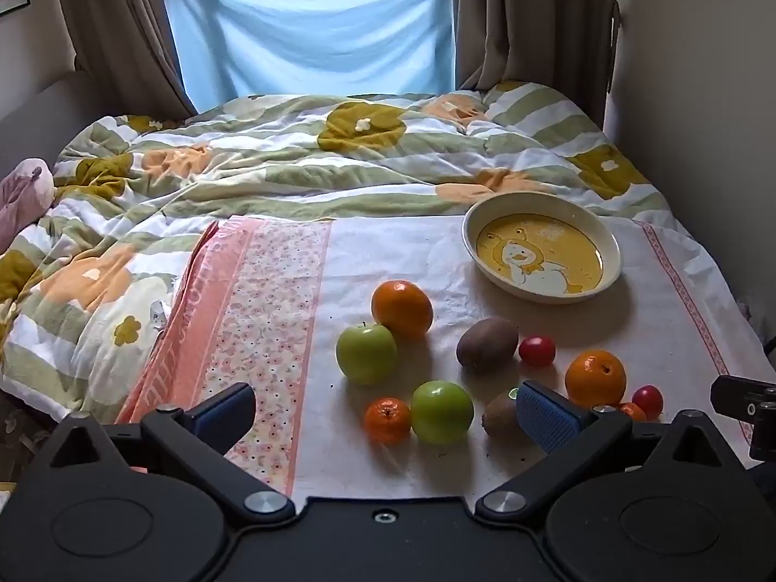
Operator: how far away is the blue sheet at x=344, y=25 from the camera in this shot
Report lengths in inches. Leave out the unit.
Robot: 53.1
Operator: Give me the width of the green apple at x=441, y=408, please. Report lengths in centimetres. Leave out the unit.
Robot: 4.9
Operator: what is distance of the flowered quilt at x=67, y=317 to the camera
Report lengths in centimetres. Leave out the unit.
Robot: 66.6
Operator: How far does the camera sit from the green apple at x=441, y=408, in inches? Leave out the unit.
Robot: 11.6
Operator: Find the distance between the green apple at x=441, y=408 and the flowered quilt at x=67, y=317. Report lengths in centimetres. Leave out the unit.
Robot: 81.1
